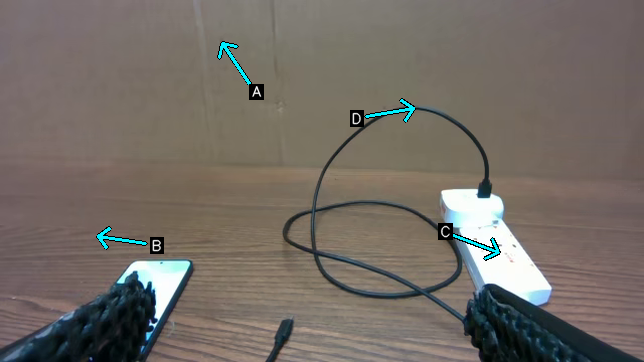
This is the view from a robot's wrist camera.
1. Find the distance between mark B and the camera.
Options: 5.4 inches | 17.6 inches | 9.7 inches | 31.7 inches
17.6 inches
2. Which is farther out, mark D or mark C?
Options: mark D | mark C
mark D
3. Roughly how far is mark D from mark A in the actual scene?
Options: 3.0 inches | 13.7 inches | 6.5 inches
13.7 inches
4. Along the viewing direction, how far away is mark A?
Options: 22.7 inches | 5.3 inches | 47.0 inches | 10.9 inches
22.7 inches
